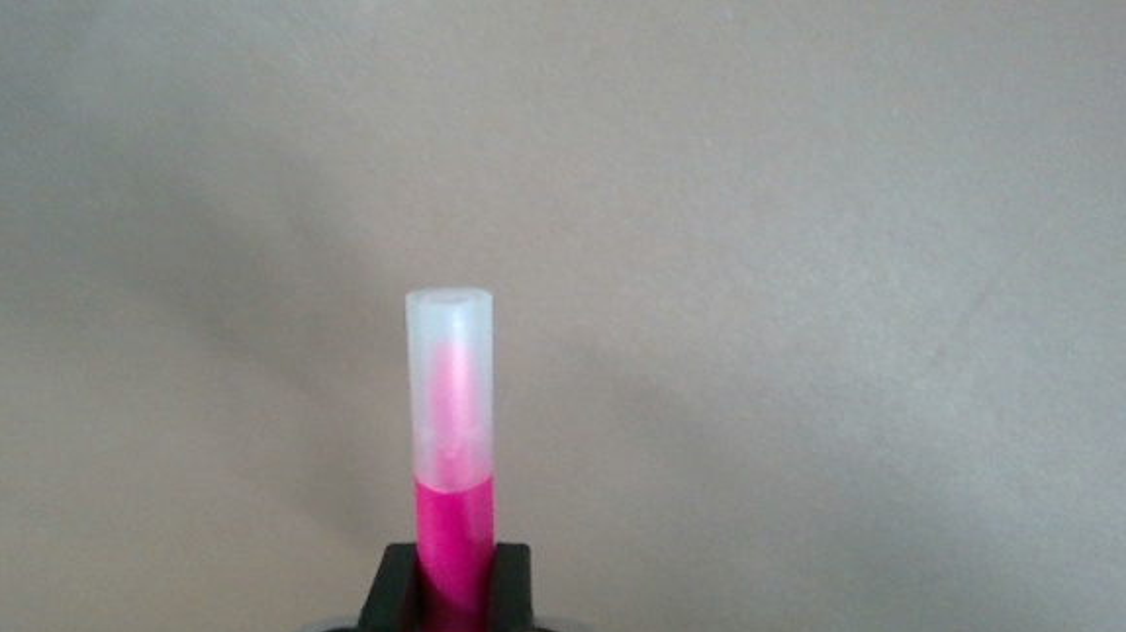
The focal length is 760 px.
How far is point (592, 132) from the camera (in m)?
0.26
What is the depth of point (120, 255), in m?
0.27
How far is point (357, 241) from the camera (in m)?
0.27
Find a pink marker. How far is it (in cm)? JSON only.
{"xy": [449, 317], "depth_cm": 13.2}
